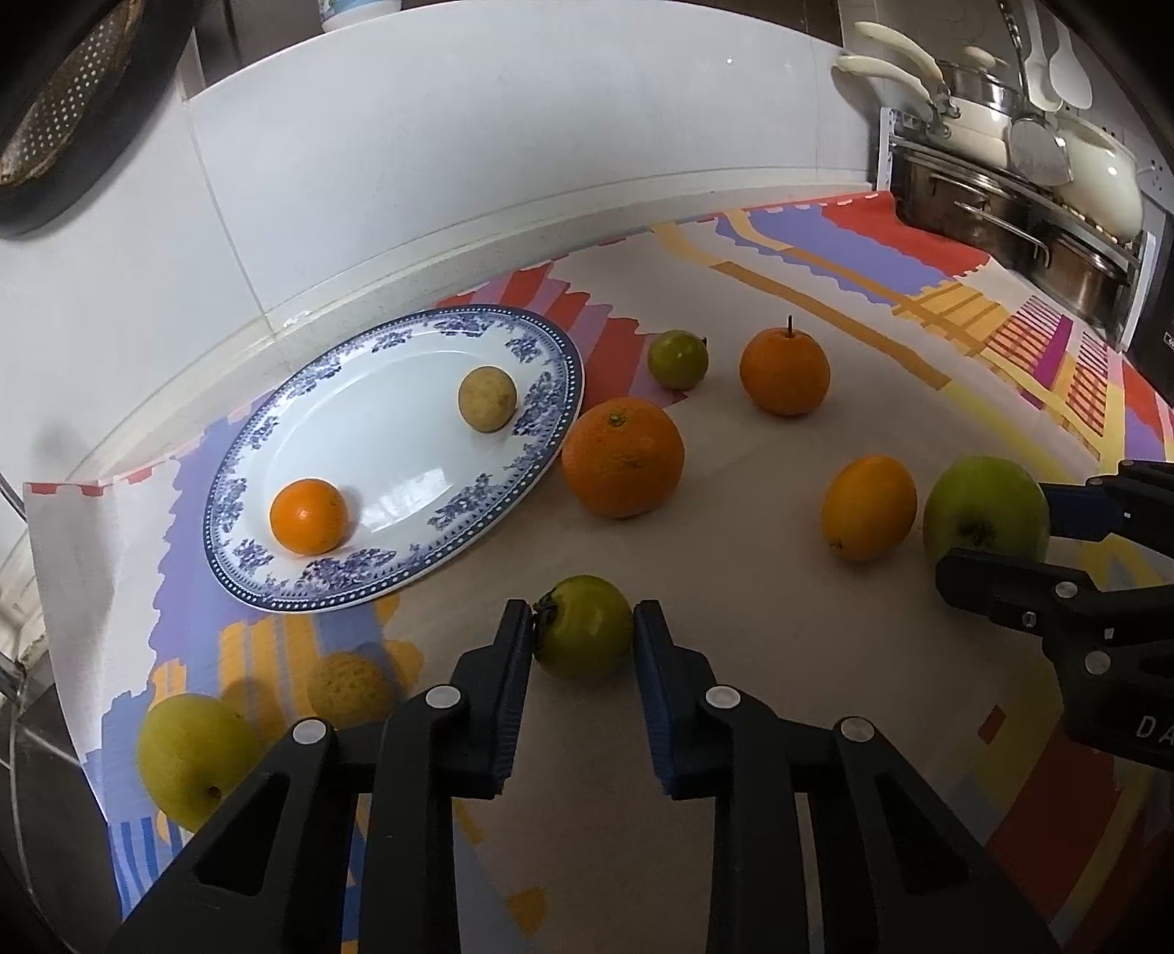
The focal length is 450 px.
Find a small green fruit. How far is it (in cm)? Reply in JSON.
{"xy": [583, 624], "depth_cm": 10.8}
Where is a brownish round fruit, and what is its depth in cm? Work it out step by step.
Position in the image: (487, 400)
Opposite edges: (464, 420), (511, 378)
Apparent size = √((511 - 464)² + (420 - 378)²) = 63 px
Physical size ≈ 2.7 cm
Depth = focal length · physical size / apparent size = 450 · 2.7 / 63 = 19.3 cm
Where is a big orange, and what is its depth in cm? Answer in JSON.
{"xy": [623, 456], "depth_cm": 13.7}
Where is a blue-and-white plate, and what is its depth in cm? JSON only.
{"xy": [558, 367], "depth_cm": 20.3}
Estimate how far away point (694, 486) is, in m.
0.161
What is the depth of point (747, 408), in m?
0.186
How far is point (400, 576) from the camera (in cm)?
13.8
